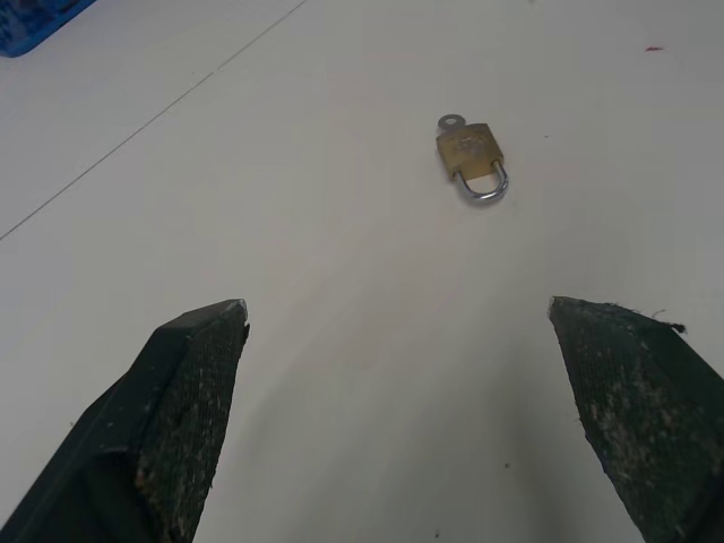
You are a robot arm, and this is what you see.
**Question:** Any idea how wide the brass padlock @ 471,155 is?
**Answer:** 2.3 centimeters

